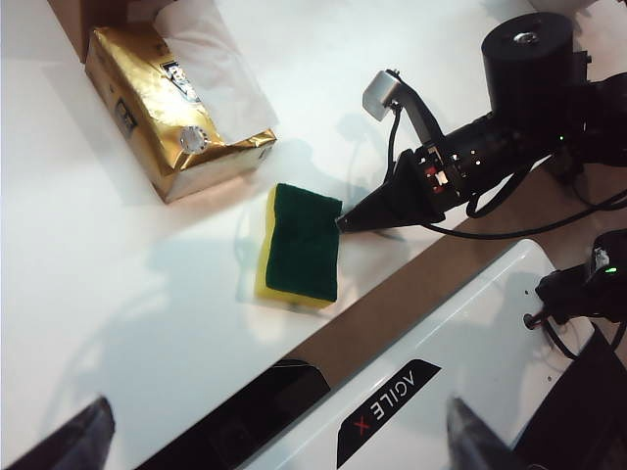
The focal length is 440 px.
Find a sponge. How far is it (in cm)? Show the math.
Location: (302, 245)
Endpoints: (293, 303), (310, 191)
Size in the image = √((310 - 293)² + (303 - 191)²) = 113 px
Physical size ≈ 10.6 cm
Depth = focal length · physical size / size in the image = 440 · 10.6 / 113 = 41.3 cm
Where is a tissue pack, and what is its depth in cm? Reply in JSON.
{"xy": [177, 118], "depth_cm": 34.9}
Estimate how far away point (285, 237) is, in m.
0.40
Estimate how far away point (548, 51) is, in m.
0.31
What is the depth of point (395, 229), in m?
0.50
